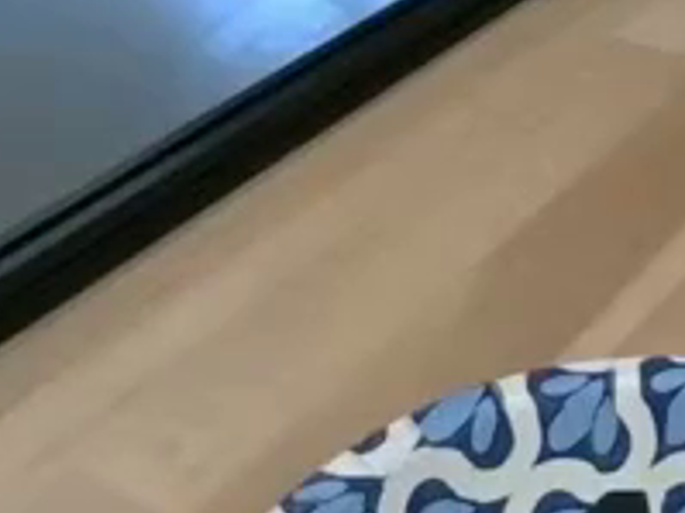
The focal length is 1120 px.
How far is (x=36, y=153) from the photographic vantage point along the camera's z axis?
194.8 centimetres

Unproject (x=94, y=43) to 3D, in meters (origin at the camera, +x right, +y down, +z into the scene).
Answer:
(-0.430, -0.384, 2.241)

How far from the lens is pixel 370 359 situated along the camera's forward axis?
318 millimetres

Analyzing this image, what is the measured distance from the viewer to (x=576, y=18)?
1.527ft

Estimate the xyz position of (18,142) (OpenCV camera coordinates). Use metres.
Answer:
(-0.498, -0.176, 1.984)

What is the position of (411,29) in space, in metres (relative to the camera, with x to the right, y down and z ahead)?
(0.029, -0.087, 0.445)

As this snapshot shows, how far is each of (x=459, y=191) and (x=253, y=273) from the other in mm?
74

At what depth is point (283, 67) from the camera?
0.417m

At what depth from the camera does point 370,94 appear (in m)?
0.433

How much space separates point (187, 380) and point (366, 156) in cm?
11.7

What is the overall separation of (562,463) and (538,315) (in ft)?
0.286

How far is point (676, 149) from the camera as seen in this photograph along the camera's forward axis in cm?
37.9

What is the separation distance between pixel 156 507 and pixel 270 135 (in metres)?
0.156

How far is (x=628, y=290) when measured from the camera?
324 mm

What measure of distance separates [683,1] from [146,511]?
0.316 m

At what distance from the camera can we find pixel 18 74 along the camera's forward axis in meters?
2.170

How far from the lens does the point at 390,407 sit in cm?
30.2
